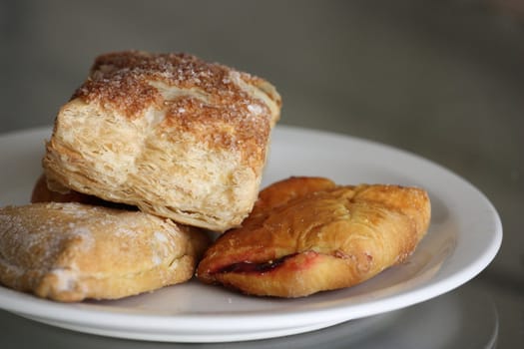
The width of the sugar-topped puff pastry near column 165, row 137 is 7.5 cm.
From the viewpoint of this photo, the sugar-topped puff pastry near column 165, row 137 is 42.4 cm away.
